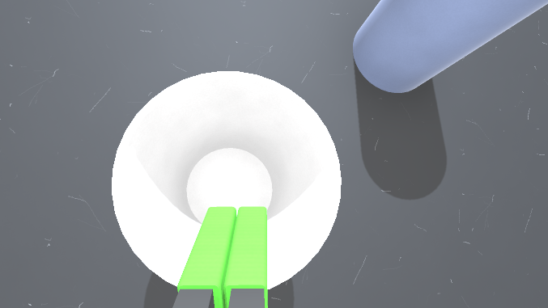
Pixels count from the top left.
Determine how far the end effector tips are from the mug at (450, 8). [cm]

15.7

